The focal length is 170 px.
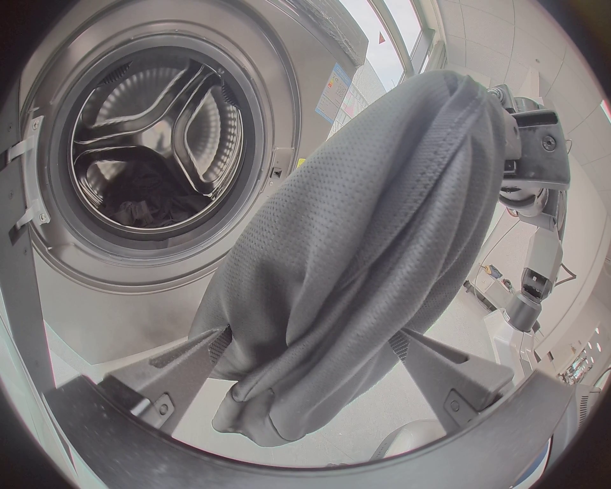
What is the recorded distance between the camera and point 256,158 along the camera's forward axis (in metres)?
0.25

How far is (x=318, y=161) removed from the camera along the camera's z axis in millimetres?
62

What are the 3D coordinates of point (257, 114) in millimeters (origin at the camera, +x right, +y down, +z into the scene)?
(-71, -196, 205)

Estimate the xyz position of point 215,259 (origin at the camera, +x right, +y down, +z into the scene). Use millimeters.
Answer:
(-183, 32, 314)

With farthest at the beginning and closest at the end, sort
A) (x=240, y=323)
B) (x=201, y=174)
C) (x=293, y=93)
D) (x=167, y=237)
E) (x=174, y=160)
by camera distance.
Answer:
(x=201, y=174), (x=174, y=160), (x=167, y=237), (x=293, y=93), (x=240, y=323)

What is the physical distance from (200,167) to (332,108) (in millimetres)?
409

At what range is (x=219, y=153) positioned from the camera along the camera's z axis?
46.6 cm

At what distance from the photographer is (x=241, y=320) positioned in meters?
0.09

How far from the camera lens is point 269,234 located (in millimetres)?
69

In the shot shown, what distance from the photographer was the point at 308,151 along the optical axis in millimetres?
313

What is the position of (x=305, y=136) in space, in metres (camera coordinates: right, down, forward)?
(0.002, -0.209, 0.285)

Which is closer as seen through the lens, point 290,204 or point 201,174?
point 290,204

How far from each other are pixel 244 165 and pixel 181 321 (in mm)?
388

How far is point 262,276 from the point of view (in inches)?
2.94

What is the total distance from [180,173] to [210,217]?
0.798ft

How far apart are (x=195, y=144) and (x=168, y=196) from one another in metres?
0.17

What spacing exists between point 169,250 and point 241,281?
0.829 feet

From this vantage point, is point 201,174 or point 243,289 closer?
point 243,289

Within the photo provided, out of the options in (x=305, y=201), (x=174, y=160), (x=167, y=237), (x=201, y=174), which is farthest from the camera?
(x=201, y=174)

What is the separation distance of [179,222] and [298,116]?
0.34 meters

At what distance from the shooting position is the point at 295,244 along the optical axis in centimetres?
6.8

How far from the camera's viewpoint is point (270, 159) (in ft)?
0.91
